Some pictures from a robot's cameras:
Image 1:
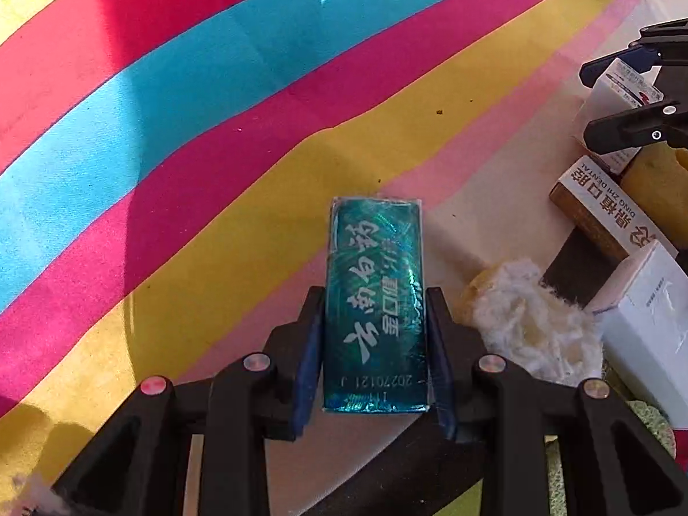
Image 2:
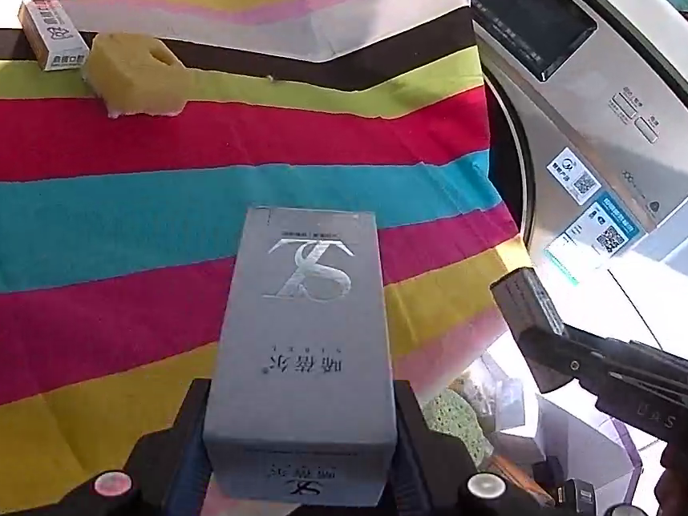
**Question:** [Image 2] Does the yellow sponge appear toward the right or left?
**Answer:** left

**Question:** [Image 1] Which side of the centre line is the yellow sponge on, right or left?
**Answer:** right

